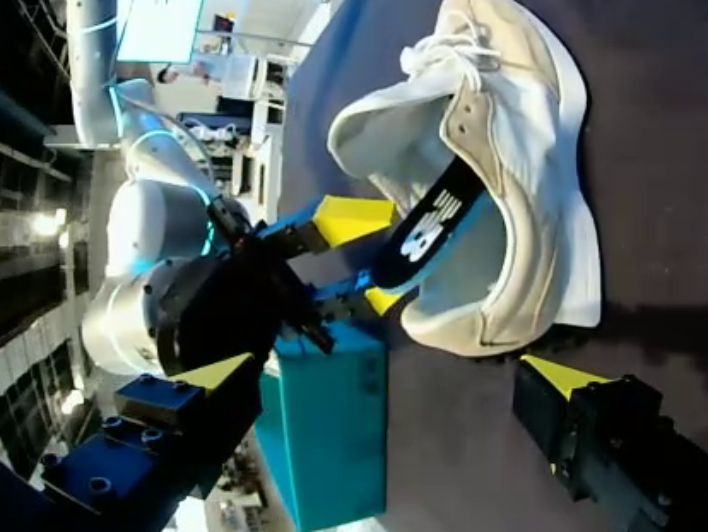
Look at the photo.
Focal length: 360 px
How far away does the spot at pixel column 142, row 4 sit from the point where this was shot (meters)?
1.370 m
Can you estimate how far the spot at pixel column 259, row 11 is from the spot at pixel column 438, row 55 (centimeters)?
431.7 cm
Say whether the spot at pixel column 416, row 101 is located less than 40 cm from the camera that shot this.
yes
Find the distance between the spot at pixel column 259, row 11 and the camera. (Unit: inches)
130.0 in
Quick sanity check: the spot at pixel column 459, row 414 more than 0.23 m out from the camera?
yes
